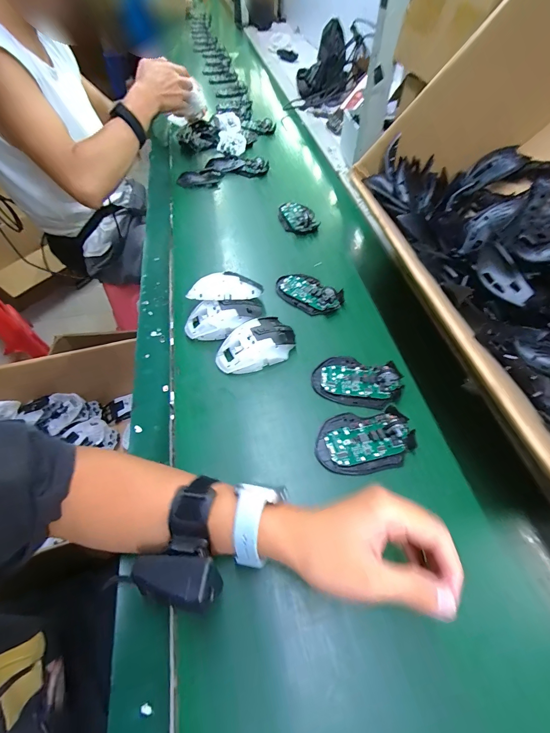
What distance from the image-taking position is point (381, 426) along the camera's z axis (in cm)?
38.7

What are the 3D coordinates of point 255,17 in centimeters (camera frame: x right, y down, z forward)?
(-11.0, -192.8, 178.2)

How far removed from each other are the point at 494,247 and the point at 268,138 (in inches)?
31.22

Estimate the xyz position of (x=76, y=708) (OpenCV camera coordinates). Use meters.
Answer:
(-0.211, 0.364, 0.344)

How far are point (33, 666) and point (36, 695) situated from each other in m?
0.024

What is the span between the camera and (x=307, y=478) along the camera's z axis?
35.9cm

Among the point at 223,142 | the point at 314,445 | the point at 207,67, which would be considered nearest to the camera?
the point at 314,445

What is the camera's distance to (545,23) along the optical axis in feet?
1.262

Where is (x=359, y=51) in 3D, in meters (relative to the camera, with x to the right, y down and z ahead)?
(0.268, -1.002, 1.026)

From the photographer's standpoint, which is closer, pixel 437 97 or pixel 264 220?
pixel 437 97

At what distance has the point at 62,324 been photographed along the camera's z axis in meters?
1.553

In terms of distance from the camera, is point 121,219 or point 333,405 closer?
point 333,405

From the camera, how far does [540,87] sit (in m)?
0.450

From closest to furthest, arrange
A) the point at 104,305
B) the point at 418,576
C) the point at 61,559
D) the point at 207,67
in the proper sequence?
the point at 418,576 < the point at 61,559 < the point at 207,67 < the point at 104,305

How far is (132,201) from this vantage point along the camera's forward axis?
0.935 meters

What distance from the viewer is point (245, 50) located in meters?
1.898

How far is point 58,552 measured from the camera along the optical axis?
1.615ft

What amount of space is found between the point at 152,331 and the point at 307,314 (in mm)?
238

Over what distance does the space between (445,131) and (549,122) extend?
178 millimetres

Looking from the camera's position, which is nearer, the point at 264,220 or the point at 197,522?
the point at 197,522

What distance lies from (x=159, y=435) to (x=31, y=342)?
43.51 inches

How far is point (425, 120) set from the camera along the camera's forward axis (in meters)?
0.461

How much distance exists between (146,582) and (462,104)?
674 mm
